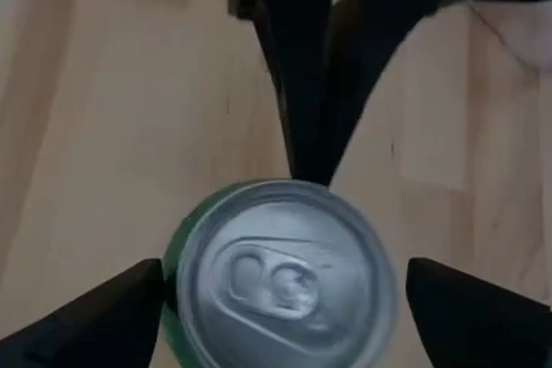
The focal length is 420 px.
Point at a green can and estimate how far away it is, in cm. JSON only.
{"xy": [279, 319], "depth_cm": 10.4}
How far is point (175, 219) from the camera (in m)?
0.225
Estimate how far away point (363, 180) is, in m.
0.242
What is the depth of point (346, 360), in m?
0.104
